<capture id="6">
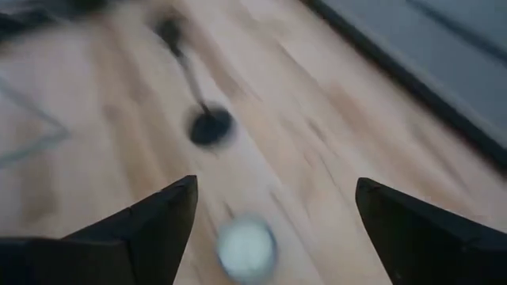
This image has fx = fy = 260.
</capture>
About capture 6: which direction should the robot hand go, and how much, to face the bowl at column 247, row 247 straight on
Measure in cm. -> Left by 1.7 centimeters / down by 12.6 centimeters.
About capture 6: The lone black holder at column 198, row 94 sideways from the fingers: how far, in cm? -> Left by 9.6 centimeters.
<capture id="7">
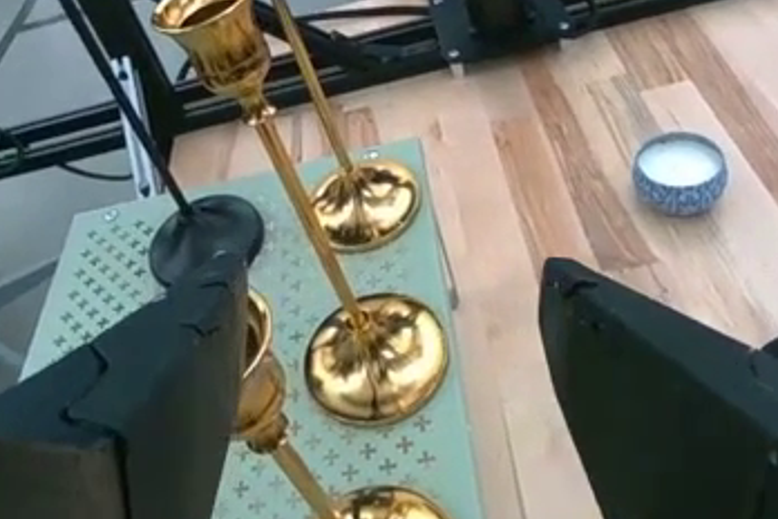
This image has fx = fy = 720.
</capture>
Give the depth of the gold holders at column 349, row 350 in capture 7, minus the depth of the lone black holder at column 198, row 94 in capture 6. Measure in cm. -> -6.9 centimeters.
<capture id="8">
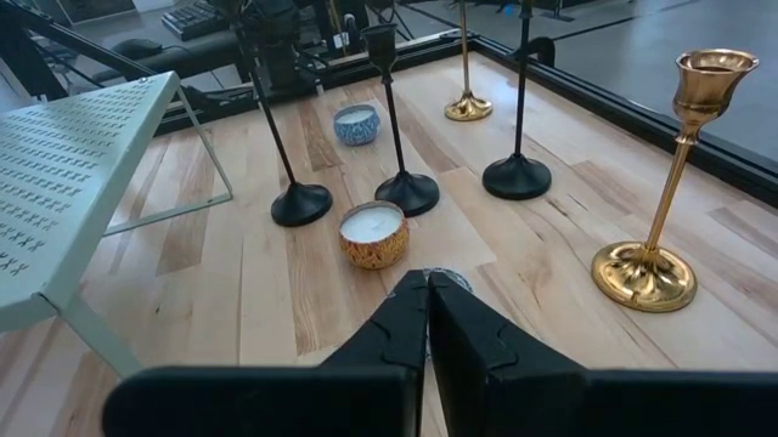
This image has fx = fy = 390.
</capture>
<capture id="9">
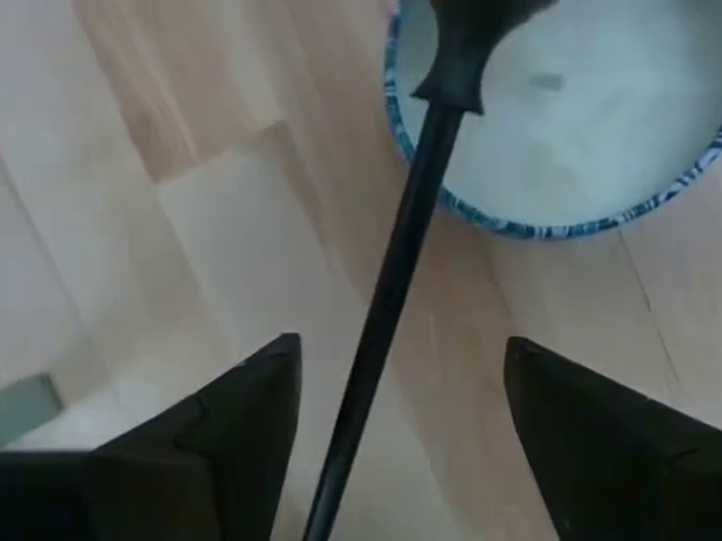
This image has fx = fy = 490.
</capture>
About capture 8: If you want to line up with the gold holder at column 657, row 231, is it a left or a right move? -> Right.
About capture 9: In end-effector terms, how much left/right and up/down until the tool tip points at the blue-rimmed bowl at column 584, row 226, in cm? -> Right by 2.6 centimeters / up by 3.5 centimeters.
